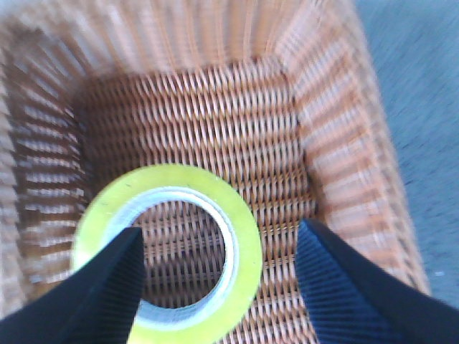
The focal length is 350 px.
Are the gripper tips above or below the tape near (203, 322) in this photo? above
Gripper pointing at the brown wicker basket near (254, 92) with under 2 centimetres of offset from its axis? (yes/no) no
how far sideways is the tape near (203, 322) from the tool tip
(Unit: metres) left by 0.014 metres
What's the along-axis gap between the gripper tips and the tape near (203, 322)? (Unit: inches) 2.5 inches
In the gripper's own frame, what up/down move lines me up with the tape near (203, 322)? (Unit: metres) down by 0.091 metres
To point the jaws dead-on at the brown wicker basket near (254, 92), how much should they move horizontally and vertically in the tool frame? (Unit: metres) right by 0.022 metres, then up by 0.022 metres
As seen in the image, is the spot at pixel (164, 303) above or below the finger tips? below
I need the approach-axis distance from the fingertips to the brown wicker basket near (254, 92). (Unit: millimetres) 181 millimetres
